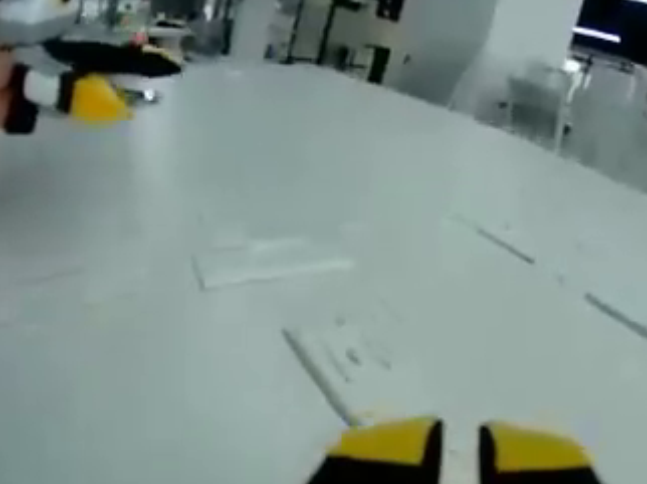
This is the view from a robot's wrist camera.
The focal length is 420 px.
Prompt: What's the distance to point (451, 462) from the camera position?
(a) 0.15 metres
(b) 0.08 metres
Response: a

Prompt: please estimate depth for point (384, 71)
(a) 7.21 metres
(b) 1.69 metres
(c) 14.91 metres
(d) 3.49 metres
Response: d

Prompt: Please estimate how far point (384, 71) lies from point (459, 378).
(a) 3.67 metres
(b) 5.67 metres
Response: a

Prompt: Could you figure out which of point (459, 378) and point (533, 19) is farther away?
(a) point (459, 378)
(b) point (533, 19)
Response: b

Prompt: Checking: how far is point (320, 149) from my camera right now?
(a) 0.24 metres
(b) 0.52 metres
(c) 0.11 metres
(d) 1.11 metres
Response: b

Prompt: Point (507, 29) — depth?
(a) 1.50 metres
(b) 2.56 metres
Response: b

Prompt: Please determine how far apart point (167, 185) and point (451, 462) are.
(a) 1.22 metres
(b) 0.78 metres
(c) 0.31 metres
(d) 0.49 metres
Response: c

